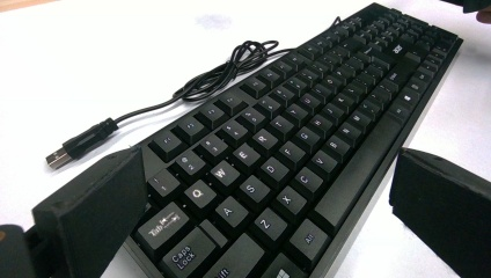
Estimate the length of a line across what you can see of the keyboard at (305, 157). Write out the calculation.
Physical size ≈ 12.8 cm
Opposite edges: (208, 101), (371, 196)
Size in pixels = sqrt((371 - 208)^2 + (196 - 101)^2) = 189 px
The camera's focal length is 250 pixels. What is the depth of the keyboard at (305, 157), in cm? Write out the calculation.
Depth = focal length * physical size / size in pixels = 250 * 12.8 / 189 = 16.9 cm
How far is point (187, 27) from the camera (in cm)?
30.1
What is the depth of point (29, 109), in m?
0.190
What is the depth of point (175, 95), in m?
0.213
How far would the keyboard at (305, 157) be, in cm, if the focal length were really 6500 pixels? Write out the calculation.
Depth = focal length * physical size / size in pixels = 6500 * 12.8 / 189 = 440.2 cm
